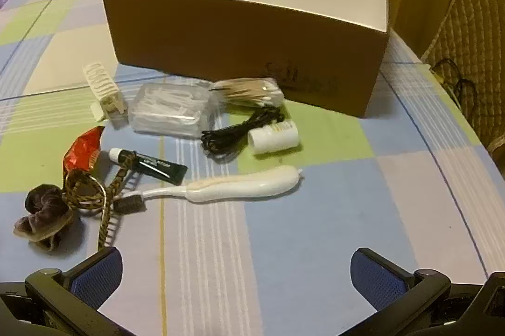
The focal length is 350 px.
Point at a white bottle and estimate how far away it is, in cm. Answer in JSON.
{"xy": [275, 135], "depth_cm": 34.1}
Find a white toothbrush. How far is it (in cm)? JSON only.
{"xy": [232, 189], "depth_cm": 31.8}
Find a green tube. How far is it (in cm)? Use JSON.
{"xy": [151, 163], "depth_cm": 33.7}
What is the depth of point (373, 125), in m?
0.385
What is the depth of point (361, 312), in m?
0.253
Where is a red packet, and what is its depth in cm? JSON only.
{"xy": [83, 147], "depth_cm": 31.8}
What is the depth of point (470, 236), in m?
0.287
